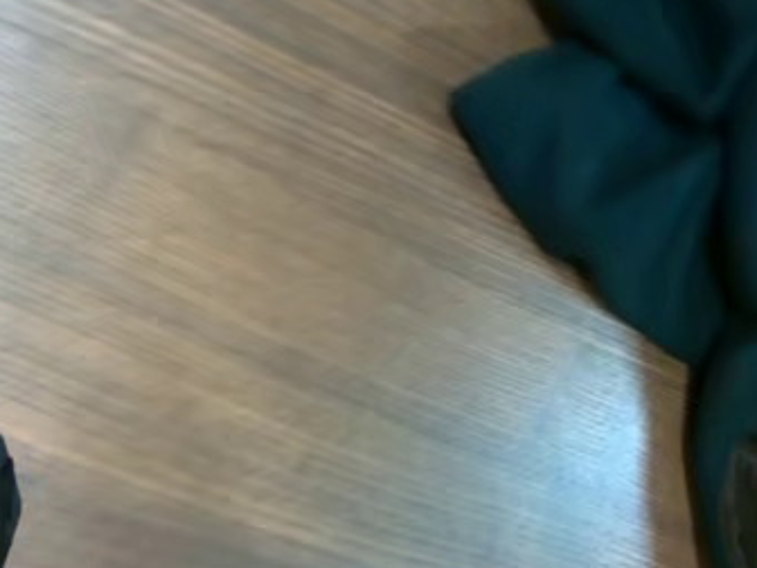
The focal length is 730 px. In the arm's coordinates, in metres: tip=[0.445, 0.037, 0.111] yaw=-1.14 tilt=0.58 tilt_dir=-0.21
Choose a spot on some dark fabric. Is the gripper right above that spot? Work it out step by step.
Dark fabric: pixel (746, 149)
Going straight down, the gripper lands at: (213, 324)
Gap right in the picture ~ 0.171 m
Gap up in the picture ~ 0.056 m
Picture right, in the arm's axes = (cos(yaw), sin(yaw)) = (cos(-1.14), sin(-1.14)) = (0.418, -0.909)
Picture up, in the arm's axes = (-sin(yaw), cos(yaw)) = (0.909, 0.418)
Move = gap right * picture right + gap up * picture up = 0.171 * (0.418, -0.909) + 0.056 * (0.909, 0.418) = (0.122, -0.132) m
New position = tip + move = (0.445, 0.037) + (0.122, -0.132) = (0.567, -0.095) m
Distance to move = sqrt(0.122**2 + (-0.132)**2) = 0.180 m
Lined up (within 0.02 m)? 0.180 >= 0.02, so no
